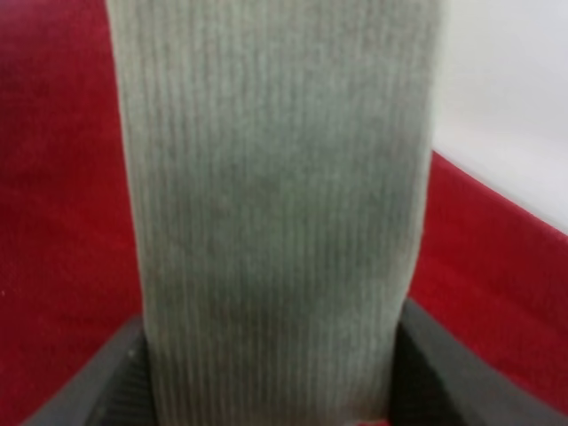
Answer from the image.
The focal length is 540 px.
the spot at pixel 480,285 camera distance:
0.370 metres
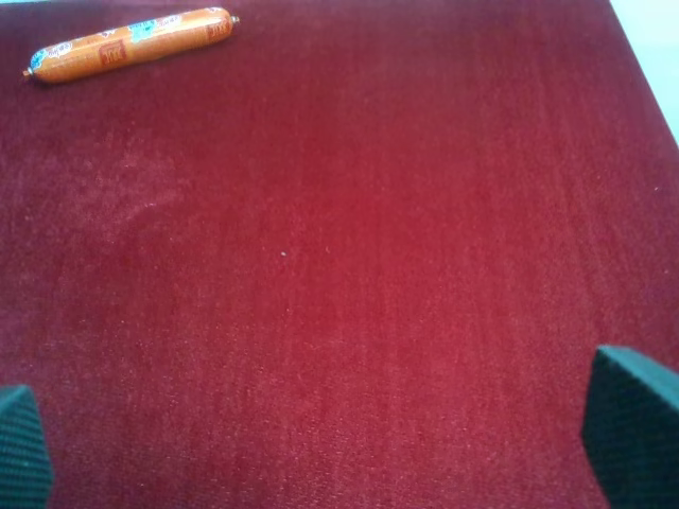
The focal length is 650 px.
the spot at pixel 429,280 camera distance:
0.438 metres
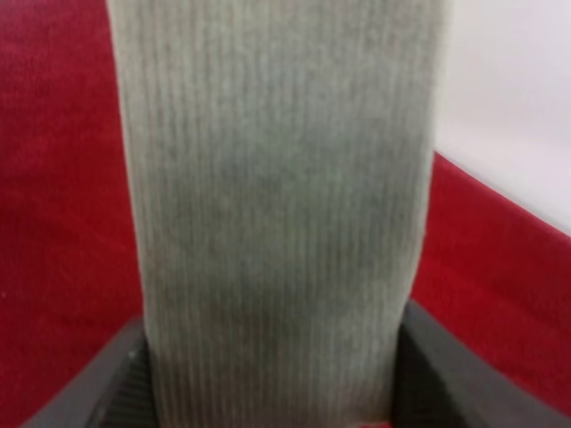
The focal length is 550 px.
the spot at pixel 4,279 camera distance:
0.373 metres
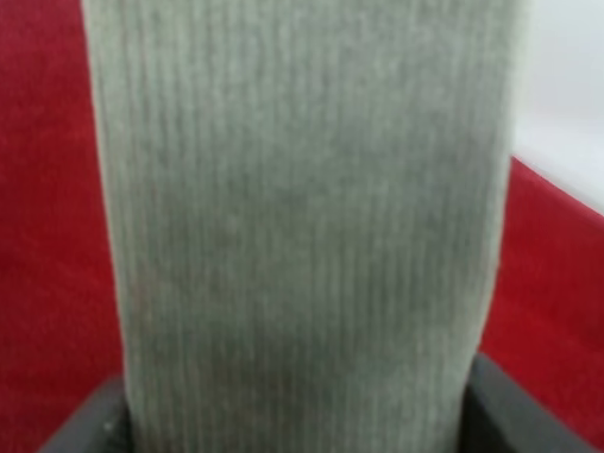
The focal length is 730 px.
the spot at pixel 541,126 camera distance:
0.407 metres
